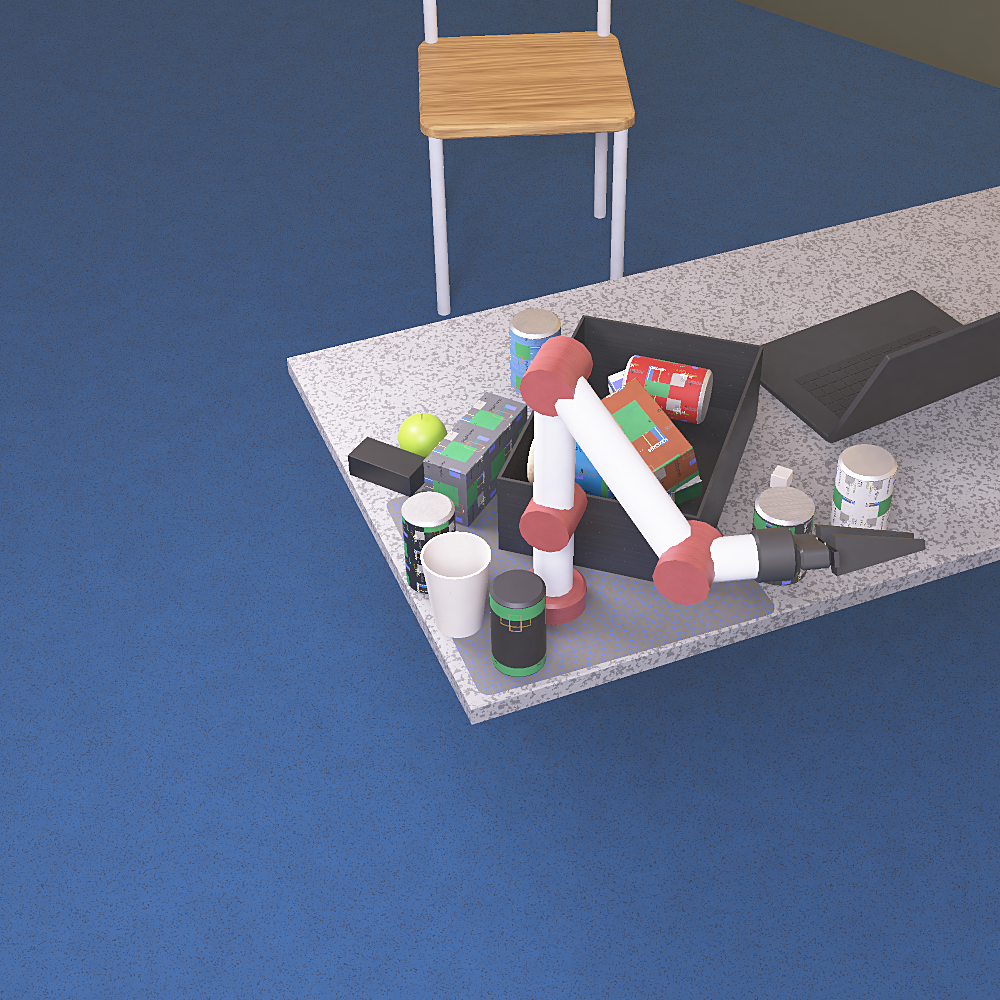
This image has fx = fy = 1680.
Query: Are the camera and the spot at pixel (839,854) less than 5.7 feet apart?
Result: no
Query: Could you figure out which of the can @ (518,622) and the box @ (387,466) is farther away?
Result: box
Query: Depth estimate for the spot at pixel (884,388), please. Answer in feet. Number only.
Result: 7.4
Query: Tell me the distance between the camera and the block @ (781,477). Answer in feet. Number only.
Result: 7.4
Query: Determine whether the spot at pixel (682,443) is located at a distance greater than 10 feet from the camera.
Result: no
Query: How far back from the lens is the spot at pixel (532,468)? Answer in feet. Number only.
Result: 7.0
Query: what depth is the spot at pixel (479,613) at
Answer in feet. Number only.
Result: 6.7
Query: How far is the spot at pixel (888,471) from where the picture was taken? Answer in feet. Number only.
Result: 7.0
